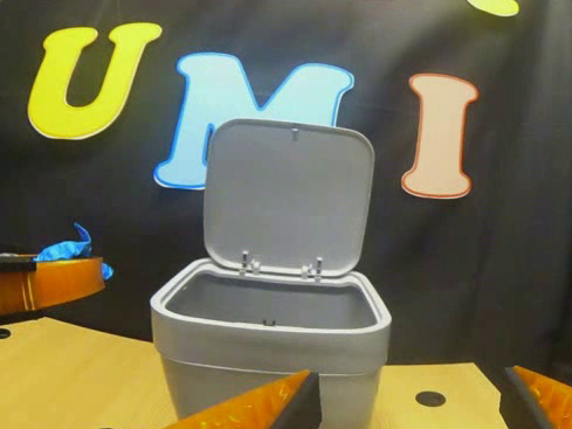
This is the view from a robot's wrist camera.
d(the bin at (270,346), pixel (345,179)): 25 centimeters
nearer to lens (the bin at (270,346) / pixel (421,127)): The bin at (270,346)
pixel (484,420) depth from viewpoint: 48 centimeters
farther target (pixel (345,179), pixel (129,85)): Pixel (129,85)
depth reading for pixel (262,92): 69 centimeters
